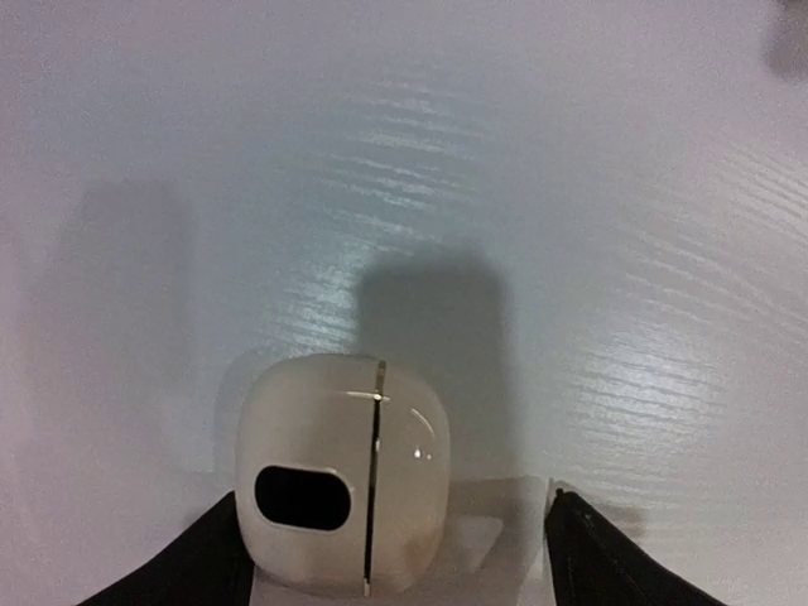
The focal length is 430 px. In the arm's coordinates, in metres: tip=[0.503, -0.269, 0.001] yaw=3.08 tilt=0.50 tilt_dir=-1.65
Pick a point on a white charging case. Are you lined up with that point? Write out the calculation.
White charging case: pixel (344, 445)
Where the gripper would land: (401, 520)
Error right in the picture ≈ -0.011 m
Error up in the picture ≈ 0.023 m
Picture right, in the arm's axes = (cos(yaw), sin(yaw)) = (cos(3.08), sin(3.08)) = (-0.998, 0.062)
Picture up, in the arm's axes = (-sin(yaw), cos(yaw)) = (-0.062, -0.998)
Move = error right × picture right + error up × picture up = -0.011 × (-0.998, 0.062) + 0.023 × (-0.062, -0.998) = (0.010, -0.024) m
New position = tip + move = (0.503, -0.269) + (0.010, -0.024) = (0.513, -0.293) m
Distance to move = √(0.010² + (-0.024)²) = 0.026 m
Lined up (within 0.02 m)? 0.026 ≥ 0.02, so no
